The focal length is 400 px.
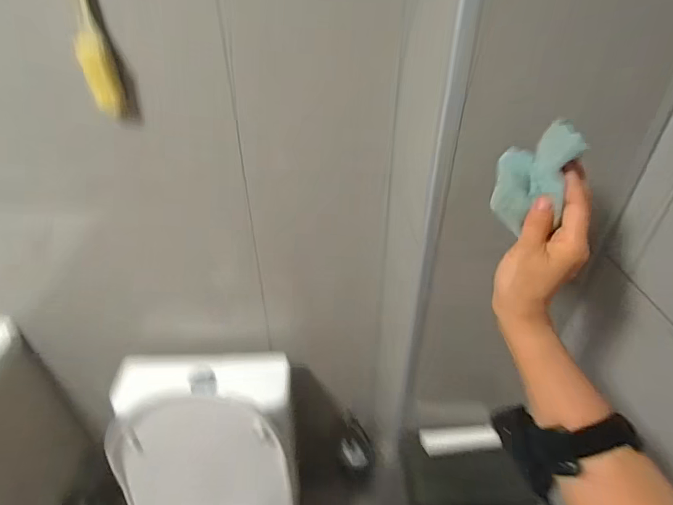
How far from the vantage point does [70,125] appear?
2.801 feet

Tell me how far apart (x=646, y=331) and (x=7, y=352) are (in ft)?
3.86

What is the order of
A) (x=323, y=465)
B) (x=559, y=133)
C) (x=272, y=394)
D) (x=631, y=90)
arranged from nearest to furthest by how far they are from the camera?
(x=559, y=133)
(x=631, y=90)
(x=272, y=394)
(x=323, y=465)

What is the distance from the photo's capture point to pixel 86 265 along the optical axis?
0.98 meters

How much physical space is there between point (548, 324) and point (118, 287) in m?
1.00

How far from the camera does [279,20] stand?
0.56m

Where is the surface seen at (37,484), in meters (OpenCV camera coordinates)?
(-0.784, 0.606, 1.035)

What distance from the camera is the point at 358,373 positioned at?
113.2 cm

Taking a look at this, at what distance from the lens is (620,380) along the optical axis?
508 mm

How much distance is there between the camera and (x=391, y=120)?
634mm

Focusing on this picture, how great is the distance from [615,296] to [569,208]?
0.23 metres

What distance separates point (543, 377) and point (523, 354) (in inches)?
0.89

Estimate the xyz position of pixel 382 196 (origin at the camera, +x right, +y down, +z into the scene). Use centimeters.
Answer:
(8.1, -10.2, 72.3)

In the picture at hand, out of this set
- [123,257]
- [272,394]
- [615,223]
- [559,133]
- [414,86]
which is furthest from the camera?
[123,257]

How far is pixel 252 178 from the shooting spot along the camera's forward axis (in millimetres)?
695

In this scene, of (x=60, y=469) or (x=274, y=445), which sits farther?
(x=60, y=469)

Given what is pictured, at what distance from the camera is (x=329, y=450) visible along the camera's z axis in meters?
1.18

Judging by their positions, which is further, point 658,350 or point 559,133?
point 658,350

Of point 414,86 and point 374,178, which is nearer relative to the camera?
point 414,86

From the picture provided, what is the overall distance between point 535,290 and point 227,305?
73.9 cm

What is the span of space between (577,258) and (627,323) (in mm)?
229

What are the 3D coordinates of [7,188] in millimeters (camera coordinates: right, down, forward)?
(-674, -131, 788)

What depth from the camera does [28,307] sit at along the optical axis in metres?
0.93
